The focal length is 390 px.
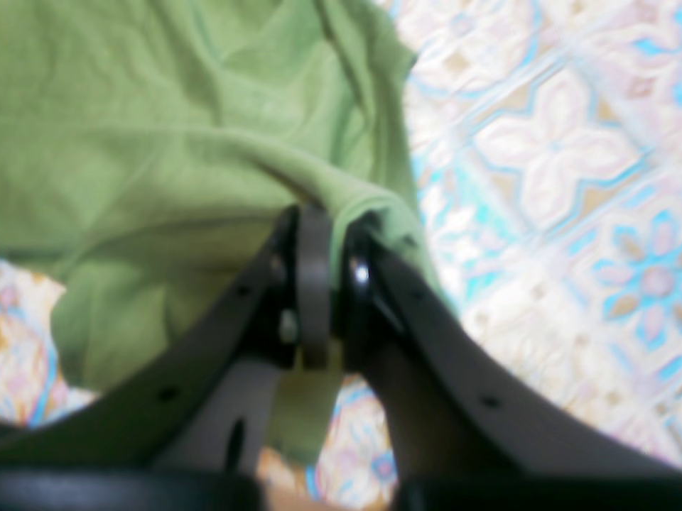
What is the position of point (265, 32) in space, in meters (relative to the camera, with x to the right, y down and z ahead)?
(-0.041, -0.120, 0.207)

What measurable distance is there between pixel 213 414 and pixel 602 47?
278mm

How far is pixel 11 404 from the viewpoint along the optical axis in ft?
0.747

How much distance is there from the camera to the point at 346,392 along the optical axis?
0.722 ft

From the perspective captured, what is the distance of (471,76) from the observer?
23.0 centimetres

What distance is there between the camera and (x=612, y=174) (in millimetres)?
222

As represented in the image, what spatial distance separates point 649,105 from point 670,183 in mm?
46

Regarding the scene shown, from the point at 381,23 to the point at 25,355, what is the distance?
0.287 meters

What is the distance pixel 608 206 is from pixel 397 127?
12.7 cm

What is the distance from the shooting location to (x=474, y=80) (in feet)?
0.753

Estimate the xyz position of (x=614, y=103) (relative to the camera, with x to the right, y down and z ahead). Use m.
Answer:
(0.155, -0.086, 0.225)

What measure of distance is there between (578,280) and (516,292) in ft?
0.113

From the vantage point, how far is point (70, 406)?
8.91 inches

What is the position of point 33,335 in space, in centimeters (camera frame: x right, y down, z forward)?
(-18.9, 4.9, 23.1)

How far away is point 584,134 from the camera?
0.224 m

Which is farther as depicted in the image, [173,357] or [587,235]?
[587,235]

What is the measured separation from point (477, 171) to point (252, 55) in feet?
0.459

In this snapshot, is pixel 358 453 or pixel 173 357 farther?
pixel 358 453

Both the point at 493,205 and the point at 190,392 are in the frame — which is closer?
the point at 190,392

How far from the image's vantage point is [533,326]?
0.723 ft

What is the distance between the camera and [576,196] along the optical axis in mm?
223
